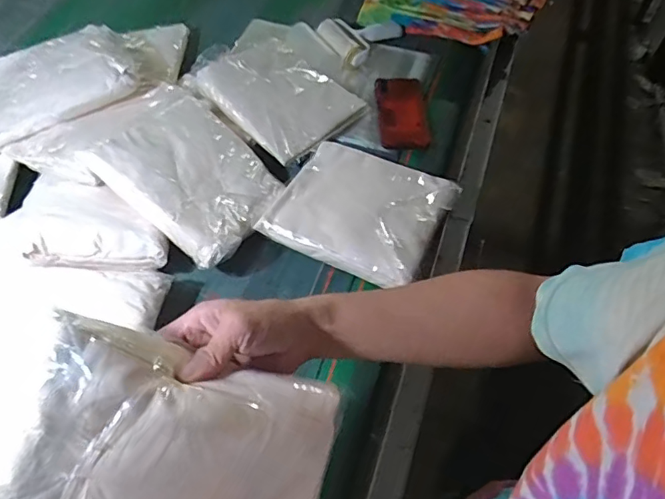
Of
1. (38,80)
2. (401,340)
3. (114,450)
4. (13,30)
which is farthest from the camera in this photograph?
(13,30)

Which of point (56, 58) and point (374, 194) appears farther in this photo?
point (56, 58)

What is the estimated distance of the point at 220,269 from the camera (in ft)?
2.320

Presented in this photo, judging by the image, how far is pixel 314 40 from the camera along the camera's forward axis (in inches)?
35.66

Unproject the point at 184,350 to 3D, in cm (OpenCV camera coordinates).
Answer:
(-11.5, 7.9, 39.9)

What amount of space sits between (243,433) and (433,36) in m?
0.835

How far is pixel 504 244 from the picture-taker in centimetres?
178.1

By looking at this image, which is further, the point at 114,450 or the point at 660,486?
the point at 114,450

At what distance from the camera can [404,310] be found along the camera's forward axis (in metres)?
0.447

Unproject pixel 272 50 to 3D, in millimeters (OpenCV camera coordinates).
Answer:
(-100, -333, 868)

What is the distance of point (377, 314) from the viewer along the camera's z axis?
442mm

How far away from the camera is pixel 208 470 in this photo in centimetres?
35.8

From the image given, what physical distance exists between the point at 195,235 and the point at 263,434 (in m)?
0.337

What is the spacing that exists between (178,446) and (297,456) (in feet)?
0.304

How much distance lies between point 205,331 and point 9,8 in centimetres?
100.5

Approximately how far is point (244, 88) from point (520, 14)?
502 mm

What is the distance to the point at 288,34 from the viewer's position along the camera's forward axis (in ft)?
2.939

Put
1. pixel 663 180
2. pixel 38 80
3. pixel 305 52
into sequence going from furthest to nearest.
pixel 663 180 → pixel 305 52 → pixel 38 80

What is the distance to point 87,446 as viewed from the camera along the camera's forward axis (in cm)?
32.8

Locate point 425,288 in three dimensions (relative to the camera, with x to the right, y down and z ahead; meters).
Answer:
(0.083, 0.035, 0.459)

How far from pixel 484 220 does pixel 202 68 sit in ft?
3.840

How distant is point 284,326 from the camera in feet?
1.360

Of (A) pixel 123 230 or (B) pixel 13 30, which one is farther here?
(B) pixel 13 30
